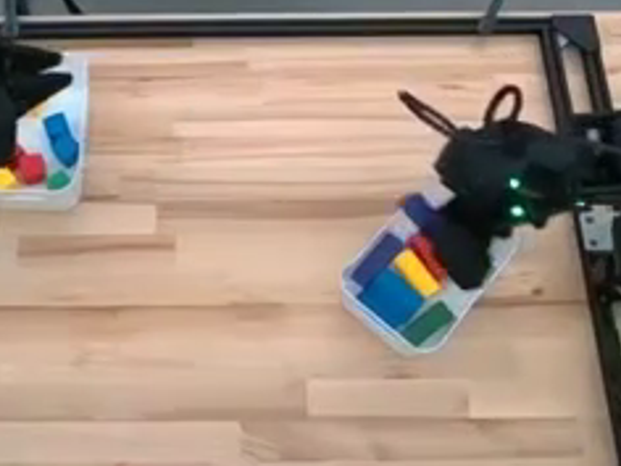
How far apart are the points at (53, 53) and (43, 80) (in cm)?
4.9
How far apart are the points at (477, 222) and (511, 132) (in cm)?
13.4
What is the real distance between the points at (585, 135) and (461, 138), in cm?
12.2
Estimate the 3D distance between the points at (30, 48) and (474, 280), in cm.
46.9
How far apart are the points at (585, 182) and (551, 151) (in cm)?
4.6
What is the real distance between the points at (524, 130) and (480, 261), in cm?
15.2
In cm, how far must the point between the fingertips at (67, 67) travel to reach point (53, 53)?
1.8
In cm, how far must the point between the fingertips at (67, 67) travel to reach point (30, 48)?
3.7
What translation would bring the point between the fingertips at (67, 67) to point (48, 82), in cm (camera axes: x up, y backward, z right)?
-1.7, 3.3, -1.0
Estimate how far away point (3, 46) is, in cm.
75.9
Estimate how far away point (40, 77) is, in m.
0.74
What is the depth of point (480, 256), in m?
0.80
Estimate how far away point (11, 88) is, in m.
0.70
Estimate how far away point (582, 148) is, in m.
0.73
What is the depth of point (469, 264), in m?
0.79
